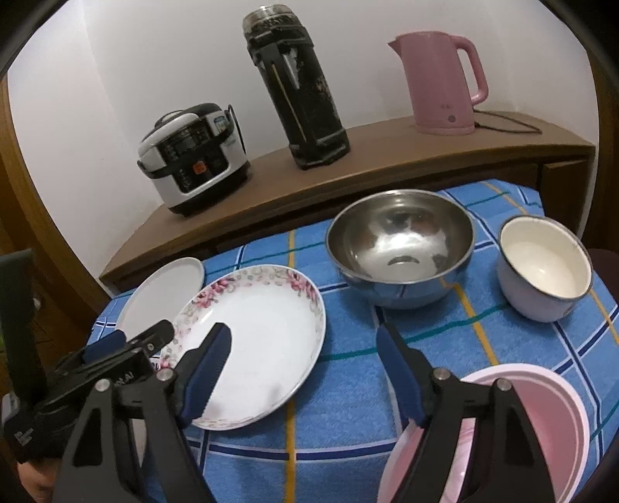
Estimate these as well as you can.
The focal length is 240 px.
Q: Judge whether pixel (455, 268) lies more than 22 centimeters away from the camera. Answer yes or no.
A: no
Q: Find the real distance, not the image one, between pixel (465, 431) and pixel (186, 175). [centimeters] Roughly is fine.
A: Between pixel (465, 431) and pixel (186, 175), the distance is 50 centimeters.
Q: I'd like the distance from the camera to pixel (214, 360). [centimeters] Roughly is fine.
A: The distance between the lens and pixel (214, 360) is 9 centimeters.
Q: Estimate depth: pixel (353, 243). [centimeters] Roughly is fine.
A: In this image, the depth of pixel (353, 243) is roughly 22 centimeters.
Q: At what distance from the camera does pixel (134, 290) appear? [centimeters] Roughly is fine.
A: Pixel (134, 290) appears at a camera distance of 40 centimeters.
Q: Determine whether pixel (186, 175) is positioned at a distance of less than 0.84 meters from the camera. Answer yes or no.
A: yes
